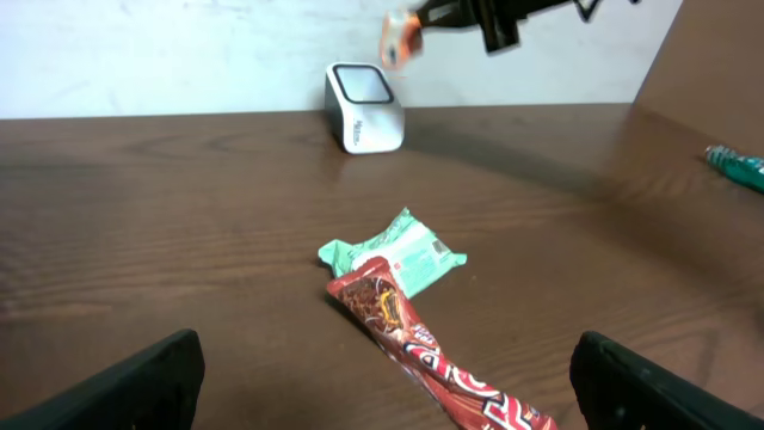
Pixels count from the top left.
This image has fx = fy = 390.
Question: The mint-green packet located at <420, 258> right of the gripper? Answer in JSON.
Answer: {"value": true}

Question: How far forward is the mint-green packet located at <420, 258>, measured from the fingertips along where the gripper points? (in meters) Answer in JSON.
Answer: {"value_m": 0.218}

